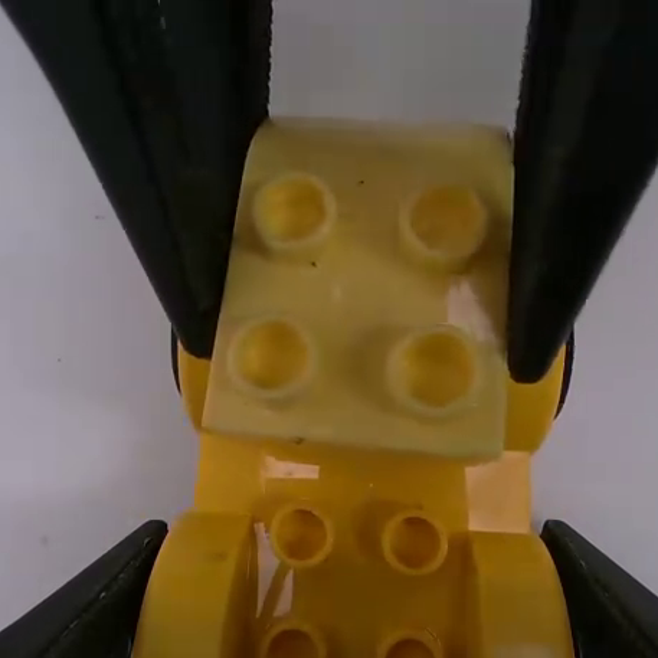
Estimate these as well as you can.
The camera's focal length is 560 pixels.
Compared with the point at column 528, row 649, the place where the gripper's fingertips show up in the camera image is higher.
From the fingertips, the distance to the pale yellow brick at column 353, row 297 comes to 5.1 cm.
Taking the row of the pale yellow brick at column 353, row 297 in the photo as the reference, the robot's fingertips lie below it.
